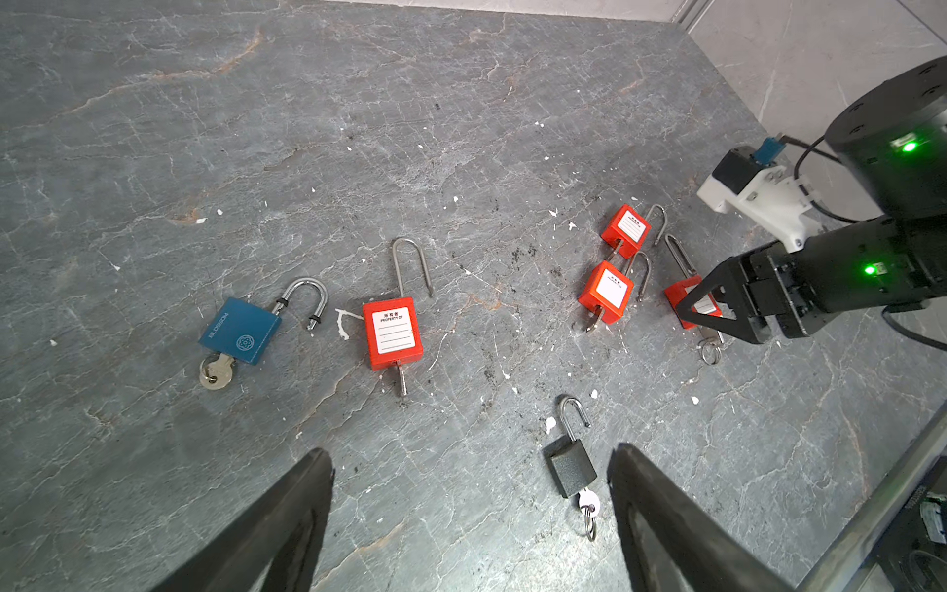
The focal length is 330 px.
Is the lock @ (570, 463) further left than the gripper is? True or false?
false
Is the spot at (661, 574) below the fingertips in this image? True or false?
true
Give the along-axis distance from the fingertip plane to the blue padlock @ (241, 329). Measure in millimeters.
131
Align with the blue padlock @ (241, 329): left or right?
left
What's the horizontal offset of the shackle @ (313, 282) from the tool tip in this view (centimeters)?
left 12.2
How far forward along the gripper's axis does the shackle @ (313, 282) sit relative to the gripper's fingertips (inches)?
6.8
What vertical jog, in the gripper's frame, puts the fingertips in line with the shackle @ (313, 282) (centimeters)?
down 3.1
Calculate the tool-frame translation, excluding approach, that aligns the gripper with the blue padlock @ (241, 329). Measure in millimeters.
left 157 / down 43
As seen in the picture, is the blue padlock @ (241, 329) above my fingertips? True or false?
true
